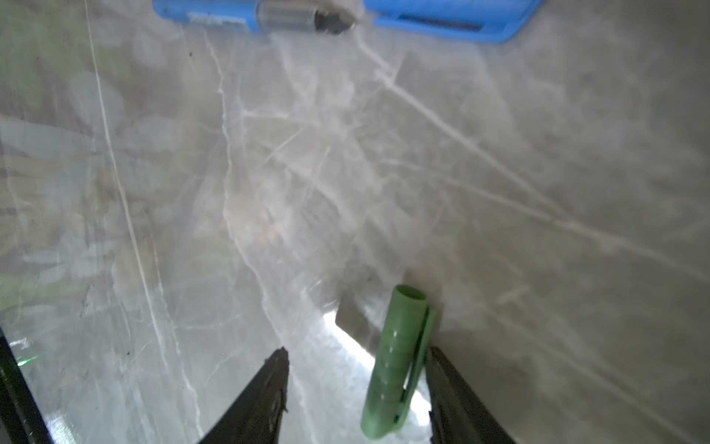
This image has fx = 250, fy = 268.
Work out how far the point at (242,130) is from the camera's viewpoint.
The point at (242,130) lies at roughly 128 millimetres from the camera.
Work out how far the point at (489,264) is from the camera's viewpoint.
The point at (489,264) lies at roughly 88 millimetres from the camera.
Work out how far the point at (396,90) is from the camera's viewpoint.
The point at (396,90) lies at roughly 97 millimetres from the camera.
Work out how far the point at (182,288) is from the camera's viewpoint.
The point at (182,288) lies at roughly 154 millimetres from the camera.
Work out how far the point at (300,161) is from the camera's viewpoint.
The point at (300,161) lies at roughly 116 millimetres from the camera.
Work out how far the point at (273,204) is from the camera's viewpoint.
The point at (273,204) lies at roughly 124 millimetres from the camera.
